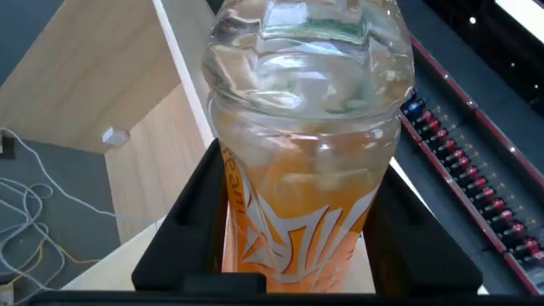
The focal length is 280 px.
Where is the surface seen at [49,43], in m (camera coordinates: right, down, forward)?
(-0.788, -0.392, 1.007)

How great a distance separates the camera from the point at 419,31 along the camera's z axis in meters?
2.186

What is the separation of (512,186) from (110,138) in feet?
7.935

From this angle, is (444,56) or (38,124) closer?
(38,124)

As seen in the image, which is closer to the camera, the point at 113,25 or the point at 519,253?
the point at 113,25

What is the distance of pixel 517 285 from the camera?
5.726 feet

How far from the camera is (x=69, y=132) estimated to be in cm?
132.7

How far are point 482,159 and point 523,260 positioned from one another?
651mm

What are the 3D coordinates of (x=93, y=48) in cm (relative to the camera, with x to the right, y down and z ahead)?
(-66.8, -39.6, 106.7)

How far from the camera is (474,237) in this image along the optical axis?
1890mm

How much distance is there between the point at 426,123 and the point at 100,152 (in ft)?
7.021

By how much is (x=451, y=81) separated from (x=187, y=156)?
73.45 inches

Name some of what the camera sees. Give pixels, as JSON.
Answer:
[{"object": "orange bottle", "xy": [297, 212]}]

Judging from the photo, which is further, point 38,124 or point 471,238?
point 471,238

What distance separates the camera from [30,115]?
1.188m

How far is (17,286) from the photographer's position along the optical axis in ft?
3.229

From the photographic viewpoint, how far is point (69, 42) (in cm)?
102.7

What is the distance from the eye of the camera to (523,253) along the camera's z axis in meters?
1.706
